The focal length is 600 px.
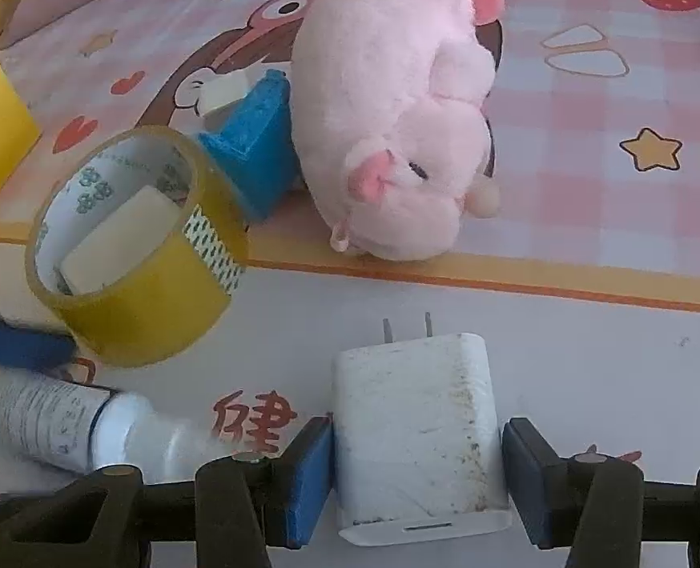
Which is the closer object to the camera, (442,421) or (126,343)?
(442,421)

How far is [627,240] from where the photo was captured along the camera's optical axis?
0.191m

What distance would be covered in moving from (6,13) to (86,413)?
58.3 cm

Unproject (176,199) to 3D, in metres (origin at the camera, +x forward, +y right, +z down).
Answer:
(0.225, -0.068, -0.033)

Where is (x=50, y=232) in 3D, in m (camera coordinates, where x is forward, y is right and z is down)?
(0.225, -0.124, -0.021)

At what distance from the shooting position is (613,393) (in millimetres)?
162

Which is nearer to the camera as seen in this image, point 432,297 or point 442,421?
point 442,421

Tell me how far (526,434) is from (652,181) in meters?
0.134

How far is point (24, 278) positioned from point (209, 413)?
0.474 feet

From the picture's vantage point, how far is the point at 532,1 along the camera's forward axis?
293 mm

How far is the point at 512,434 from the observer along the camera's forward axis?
12.1 centimetres

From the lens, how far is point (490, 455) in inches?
4.90

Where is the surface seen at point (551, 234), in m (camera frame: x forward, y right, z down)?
(0.201, 0.070, -0.018)

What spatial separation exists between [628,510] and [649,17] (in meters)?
0.282

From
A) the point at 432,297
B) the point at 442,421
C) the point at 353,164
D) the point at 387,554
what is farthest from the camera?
the point at 432,297

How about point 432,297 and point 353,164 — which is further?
point 432,297

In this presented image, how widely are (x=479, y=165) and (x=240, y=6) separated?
274 millimetres

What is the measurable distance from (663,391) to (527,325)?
0.159ft

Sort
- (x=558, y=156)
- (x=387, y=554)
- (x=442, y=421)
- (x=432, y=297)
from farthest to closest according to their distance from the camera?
1. (x=558, y=156)
2. (x=432, y=297)
3. (x=387, y=554)
4. (x=442, y=421)

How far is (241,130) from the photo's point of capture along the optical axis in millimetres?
212

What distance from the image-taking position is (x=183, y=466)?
0.172 m

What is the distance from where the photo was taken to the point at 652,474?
0.476 ft

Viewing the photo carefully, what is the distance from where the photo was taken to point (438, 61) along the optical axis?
7.04 inches
